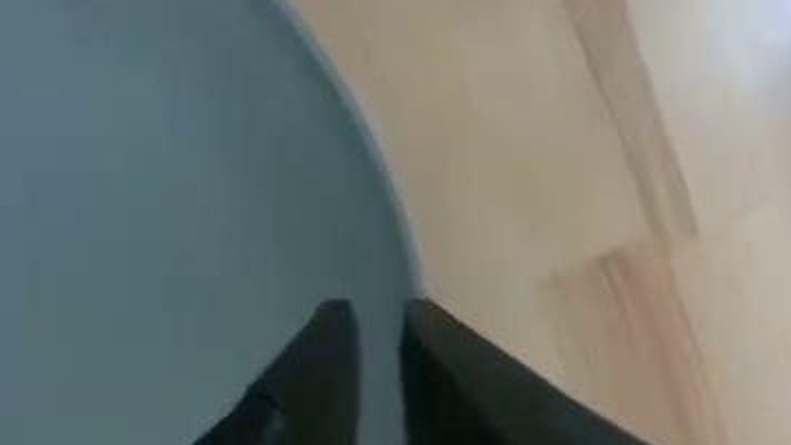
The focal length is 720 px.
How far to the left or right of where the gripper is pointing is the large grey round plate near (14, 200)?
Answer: For the large grey round plate near (14, 200): 3.2 in to the left.
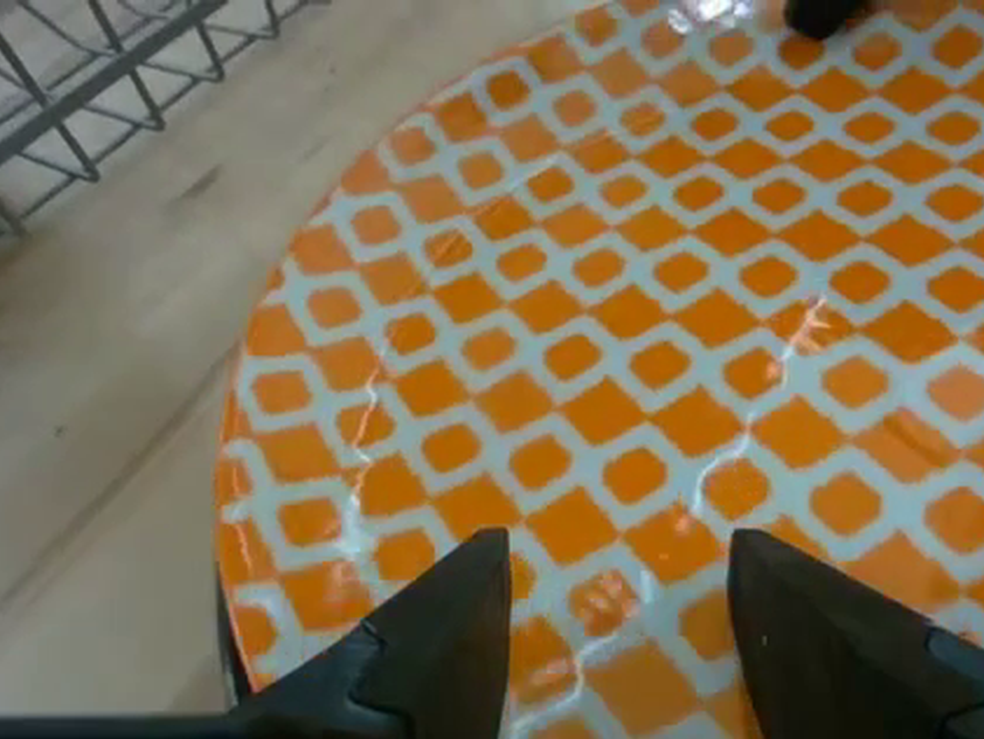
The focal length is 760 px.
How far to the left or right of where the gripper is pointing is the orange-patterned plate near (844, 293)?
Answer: For the orange-patterned plate near (844, 293): 1.9 in to the right.
